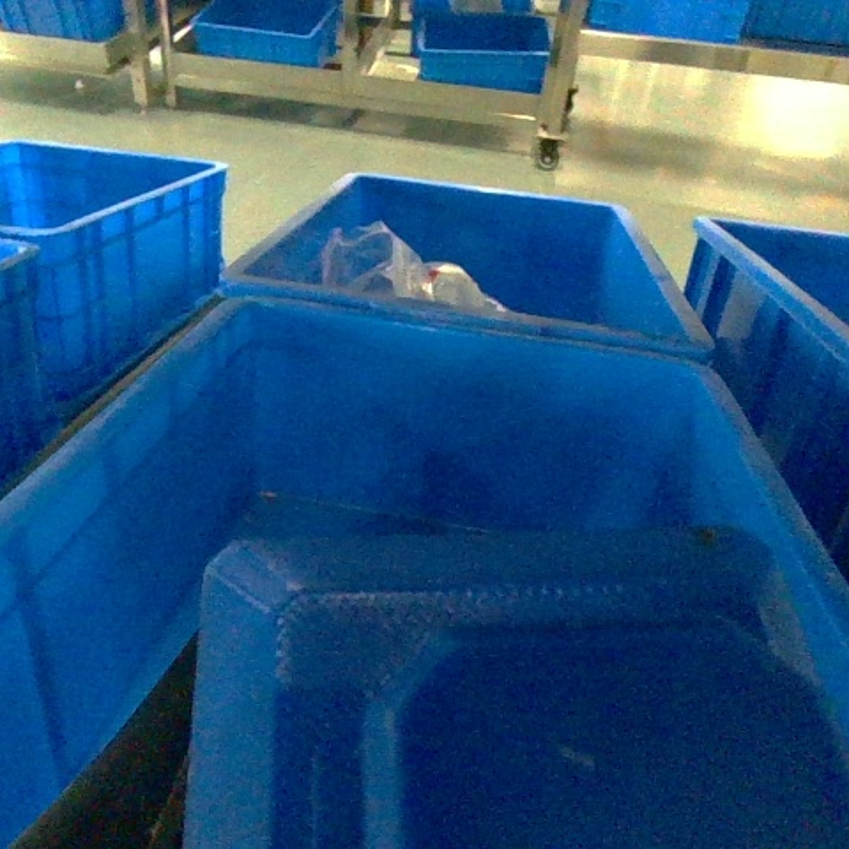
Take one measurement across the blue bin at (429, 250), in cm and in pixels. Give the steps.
Physical span ≈ 34.7 cm
Opposite edges: (278, 229), (675, 285)
Apparent span = sqrt((675 - 278)^2 + (285 - 229)^2) = 401 px
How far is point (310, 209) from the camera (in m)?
0.722
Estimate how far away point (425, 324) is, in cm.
48.0
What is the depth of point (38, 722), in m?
0.292
